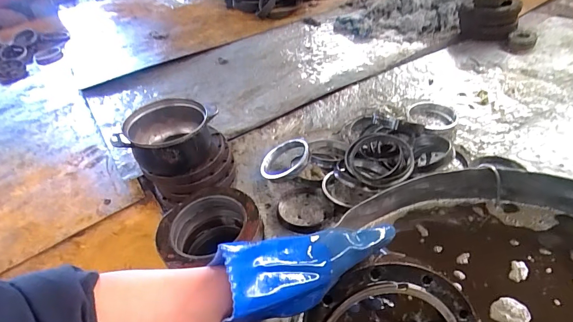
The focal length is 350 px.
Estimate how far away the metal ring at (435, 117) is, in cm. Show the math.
Edges: (406, 110), (458, 122)
Physical size ≈ 18.9 cm
Apparent size = √((458 − 406)² + (122 − 110)²) = 53 px
Depth = focal length × physical size ÷ apparent size = 350 × 18.9 ÷ 53 = 124.8 cm
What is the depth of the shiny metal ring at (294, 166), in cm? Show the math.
Edges: (262, 160), (309, 160)
Physical size ≈ 15.5 cm
Apparent size = 309 − 262 = 47 px
Depth = focal length × physical size ÷ apparent size = 350 × 15.5 ÷ 47 = 115.4 cm
